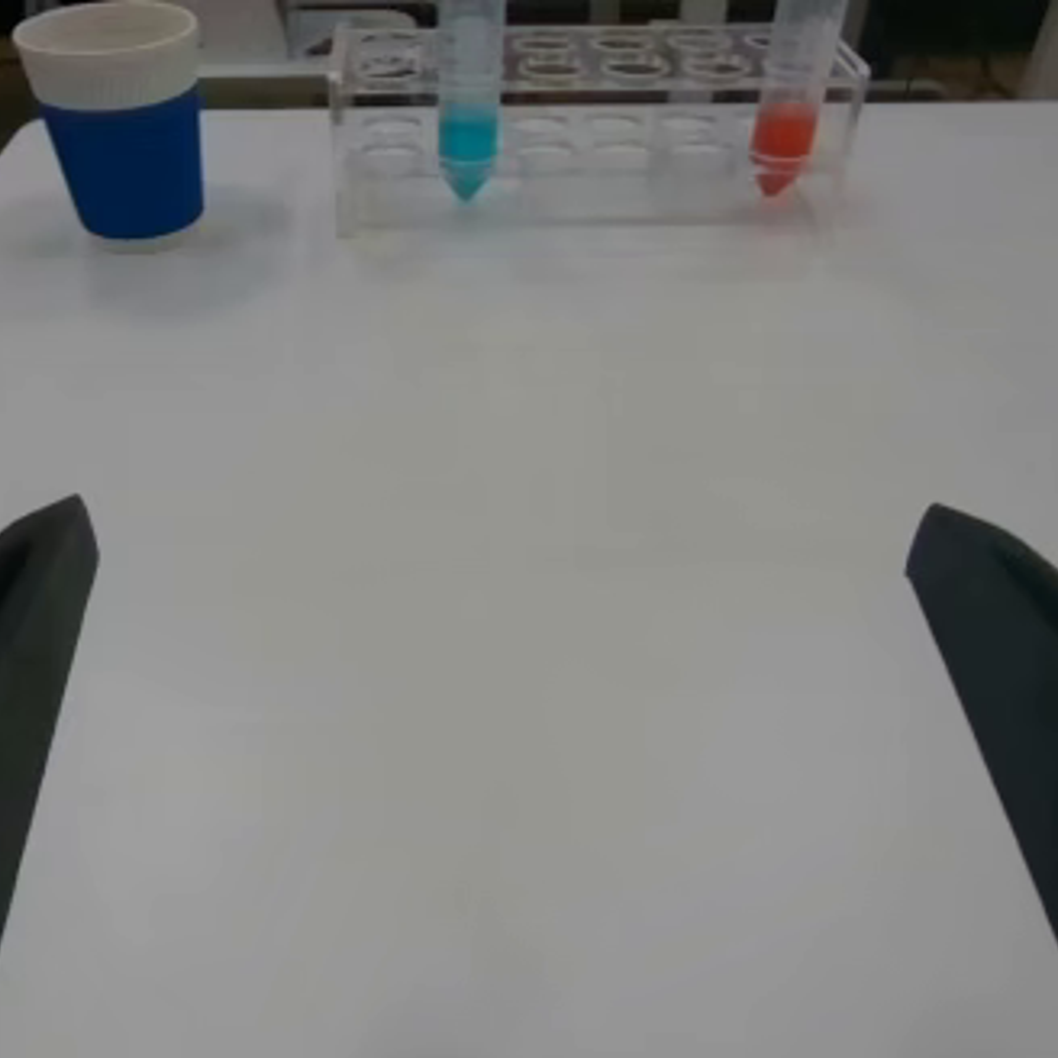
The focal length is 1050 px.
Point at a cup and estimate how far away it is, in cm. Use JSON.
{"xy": [104, 98], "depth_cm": 42.3}
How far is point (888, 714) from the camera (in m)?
0.28
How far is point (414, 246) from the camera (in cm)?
48.2
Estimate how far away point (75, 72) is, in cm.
41.4
